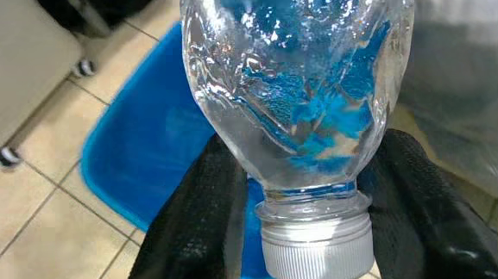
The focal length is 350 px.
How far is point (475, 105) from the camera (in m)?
0.331
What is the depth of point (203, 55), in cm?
7.9
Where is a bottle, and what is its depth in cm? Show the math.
Position in the image: (293, 58)
Opposite edges: (196, 102), (400, 87)
Span in pixels = √((400 - 196)² + (102 - 87)²) = 205 px
Real span ≈ 4.7 cm
Distance = focal length × real span / span in pixels = 350 × 4.7 / 205 = 8.0 cm
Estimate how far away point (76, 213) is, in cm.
74.6
